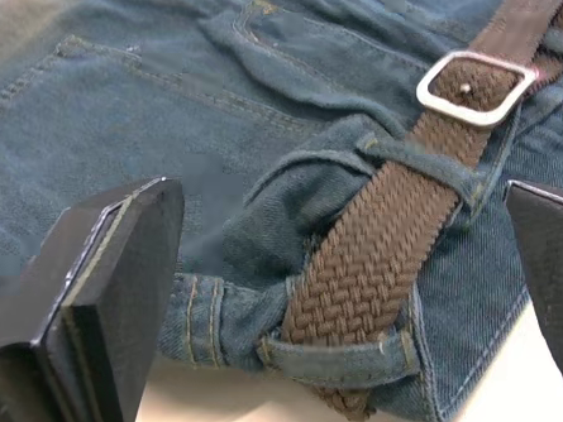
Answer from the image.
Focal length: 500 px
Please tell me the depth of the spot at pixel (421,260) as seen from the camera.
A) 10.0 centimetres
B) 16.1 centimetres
B) 16.1 centimetres
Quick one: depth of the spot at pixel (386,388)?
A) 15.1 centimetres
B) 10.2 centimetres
A) 15.1 centimetres
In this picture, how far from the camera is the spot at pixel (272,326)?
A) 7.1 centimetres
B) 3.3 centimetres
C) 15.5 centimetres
C) 15.5 centimetres
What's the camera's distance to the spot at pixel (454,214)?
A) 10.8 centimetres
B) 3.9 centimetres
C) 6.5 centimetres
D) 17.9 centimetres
D) 17.9 centimetres
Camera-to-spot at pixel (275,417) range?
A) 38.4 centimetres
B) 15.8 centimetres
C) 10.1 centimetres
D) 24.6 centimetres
B) 15.8 centimetres
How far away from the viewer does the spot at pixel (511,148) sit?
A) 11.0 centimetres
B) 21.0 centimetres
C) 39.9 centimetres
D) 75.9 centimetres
B) 21.0 centimetres
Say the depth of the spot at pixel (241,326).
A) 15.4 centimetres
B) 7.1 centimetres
A) 15.4 centimetres
